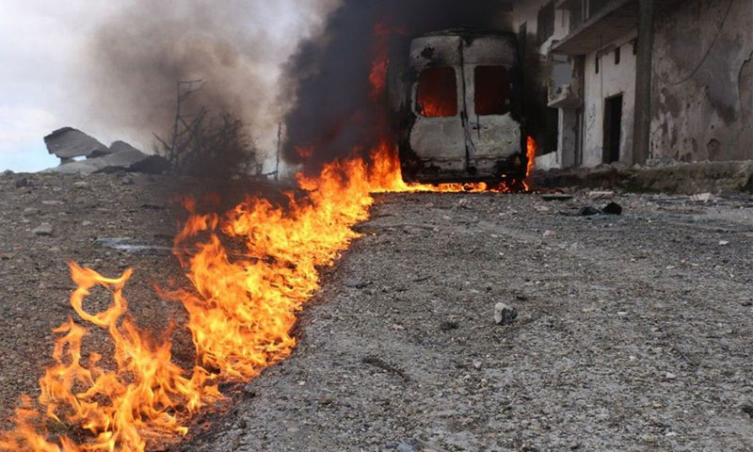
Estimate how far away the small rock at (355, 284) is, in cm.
489.1
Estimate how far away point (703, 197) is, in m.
8.961
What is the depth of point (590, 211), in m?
7.719
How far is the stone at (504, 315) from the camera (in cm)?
397.3
